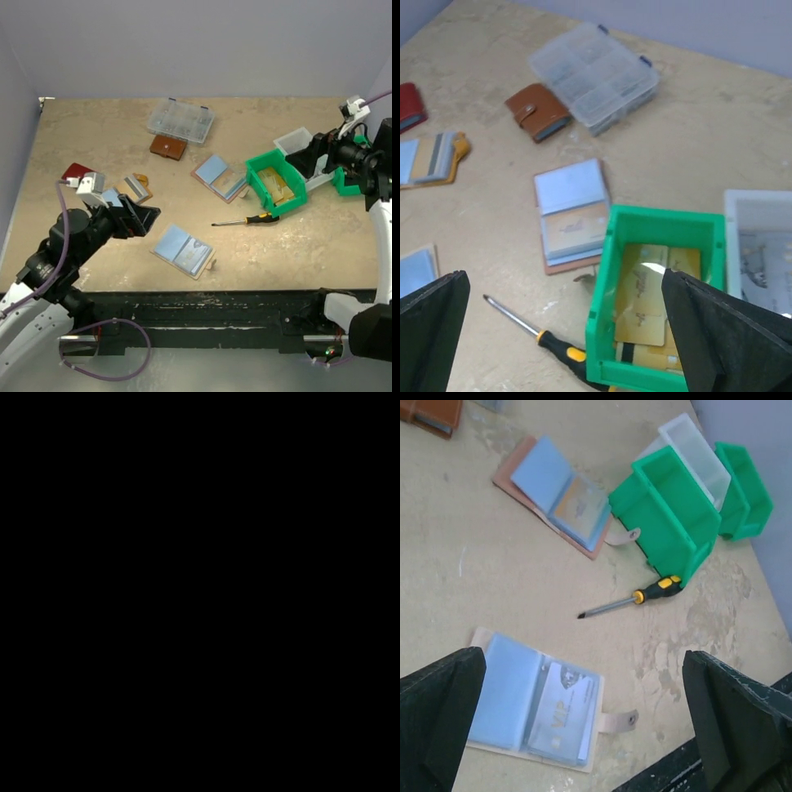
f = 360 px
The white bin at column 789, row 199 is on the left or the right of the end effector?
Right.

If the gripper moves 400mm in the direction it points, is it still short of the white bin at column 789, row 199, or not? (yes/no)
No.

